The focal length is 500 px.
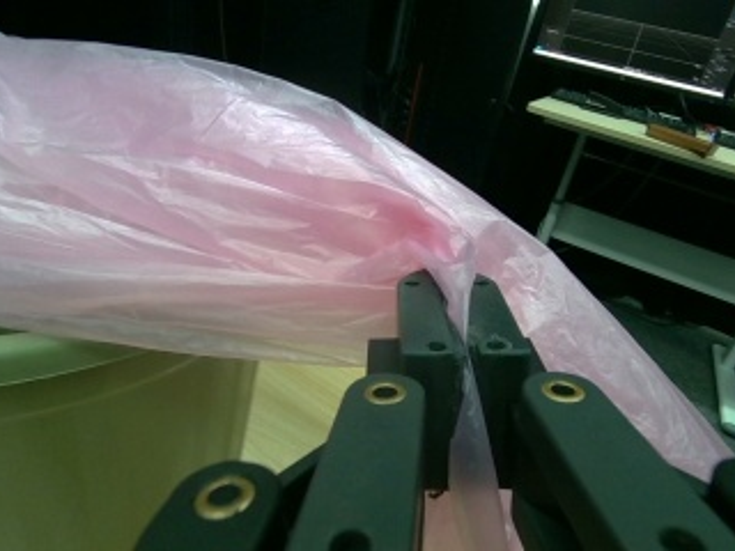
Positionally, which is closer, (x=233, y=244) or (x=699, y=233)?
(x=233, y=244)

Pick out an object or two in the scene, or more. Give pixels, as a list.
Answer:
- film (203,251)

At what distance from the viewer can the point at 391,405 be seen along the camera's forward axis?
6.6 centimetres

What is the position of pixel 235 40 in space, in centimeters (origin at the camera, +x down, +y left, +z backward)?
(-63.5, 35.3, -136.8)

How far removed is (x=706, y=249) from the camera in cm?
169.4

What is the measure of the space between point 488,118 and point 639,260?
767 millimetres

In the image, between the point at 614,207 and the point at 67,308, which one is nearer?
the point at 67,308

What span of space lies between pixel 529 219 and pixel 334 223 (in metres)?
1.893

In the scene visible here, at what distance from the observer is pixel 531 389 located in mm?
67

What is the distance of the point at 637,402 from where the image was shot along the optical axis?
0.113 m

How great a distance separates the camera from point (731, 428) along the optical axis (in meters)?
1.383

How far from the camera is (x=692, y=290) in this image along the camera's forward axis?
5.954 feet

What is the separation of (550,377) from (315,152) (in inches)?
3.49

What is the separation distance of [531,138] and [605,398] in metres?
1.787

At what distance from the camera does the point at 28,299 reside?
0.332ft

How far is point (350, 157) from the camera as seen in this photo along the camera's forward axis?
132 mm

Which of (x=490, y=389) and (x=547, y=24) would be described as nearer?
(x=490, y=389)

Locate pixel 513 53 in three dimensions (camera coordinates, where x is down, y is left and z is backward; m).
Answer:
(-0.648, -0.428, -1.428)
